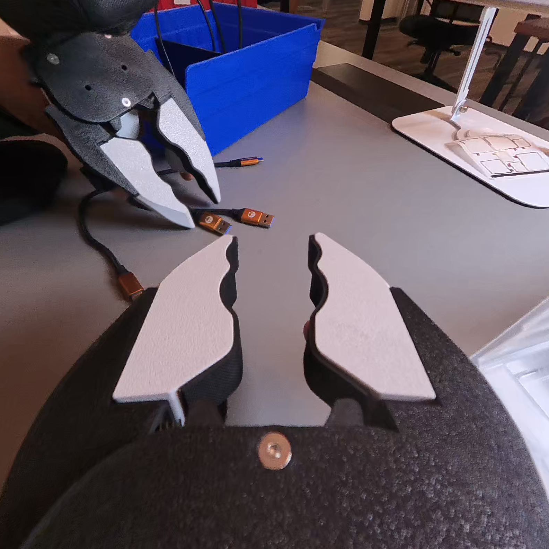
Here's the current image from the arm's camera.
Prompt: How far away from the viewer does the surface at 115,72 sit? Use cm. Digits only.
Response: 18.2

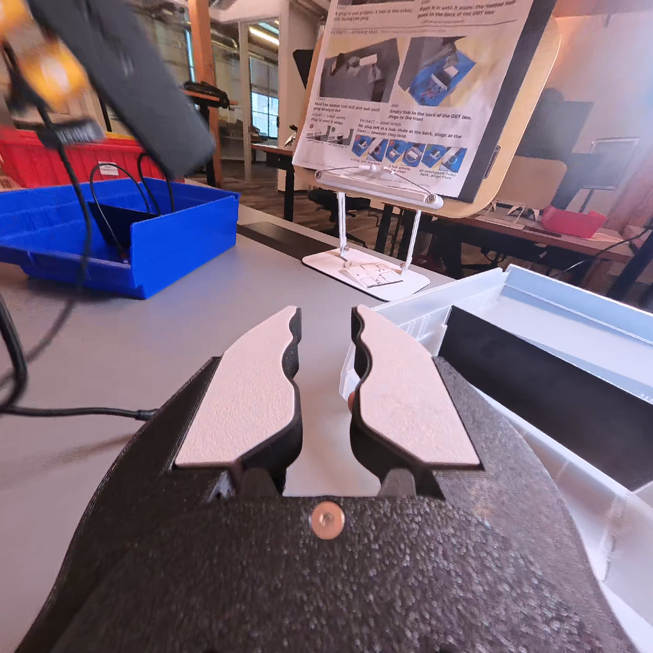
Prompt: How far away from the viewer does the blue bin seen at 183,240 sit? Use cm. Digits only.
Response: 41.3

